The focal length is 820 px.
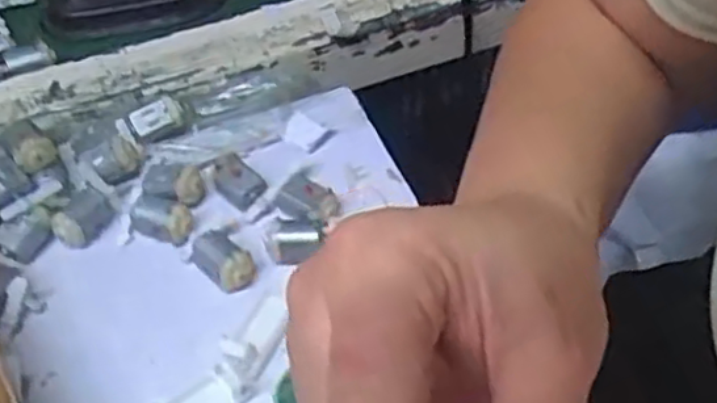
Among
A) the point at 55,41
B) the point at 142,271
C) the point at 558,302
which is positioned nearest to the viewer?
the point at 558,302

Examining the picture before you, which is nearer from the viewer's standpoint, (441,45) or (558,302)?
(558,302)

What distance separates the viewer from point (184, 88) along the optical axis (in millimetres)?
457

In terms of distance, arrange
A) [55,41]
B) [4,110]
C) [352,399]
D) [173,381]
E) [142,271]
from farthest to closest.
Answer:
1. [55,41]
2. [4,110]
3. [142,271]
4. [173,381]
5. [352,399]

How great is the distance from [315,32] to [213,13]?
0.235ft

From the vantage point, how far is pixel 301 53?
0.47m

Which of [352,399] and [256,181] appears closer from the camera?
[352,399]

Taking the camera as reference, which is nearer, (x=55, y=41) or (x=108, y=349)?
(x=108, y=349)

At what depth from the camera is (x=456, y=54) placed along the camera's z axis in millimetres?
531

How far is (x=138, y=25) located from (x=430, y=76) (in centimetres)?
18.7

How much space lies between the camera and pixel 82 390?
35.1 cm

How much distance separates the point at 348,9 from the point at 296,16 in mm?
32

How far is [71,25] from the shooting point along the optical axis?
49.4cm

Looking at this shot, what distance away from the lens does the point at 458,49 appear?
1.736 ft

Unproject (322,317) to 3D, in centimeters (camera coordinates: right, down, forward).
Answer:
(-0.8, 2.6, 18.6)

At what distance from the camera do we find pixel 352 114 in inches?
17.77

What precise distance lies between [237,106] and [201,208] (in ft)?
0.24

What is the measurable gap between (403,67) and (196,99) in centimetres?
13.8

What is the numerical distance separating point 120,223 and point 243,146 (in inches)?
3.06

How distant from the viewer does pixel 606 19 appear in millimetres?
358

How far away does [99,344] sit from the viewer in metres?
0.37

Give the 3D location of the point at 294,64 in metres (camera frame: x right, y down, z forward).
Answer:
(-0.037, -0.079, 0.469)

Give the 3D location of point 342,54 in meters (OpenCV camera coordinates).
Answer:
(-0.010, -0.088, 0.488)
